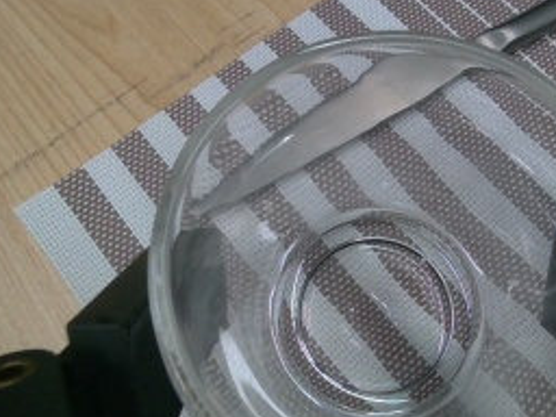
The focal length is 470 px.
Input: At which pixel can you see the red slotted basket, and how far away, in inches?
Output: not in frame
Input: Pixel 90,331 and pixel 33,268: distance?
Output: 4 inches
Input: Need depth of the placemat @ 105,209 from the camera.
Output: 7 inches
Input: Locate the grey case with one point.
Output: not in the image
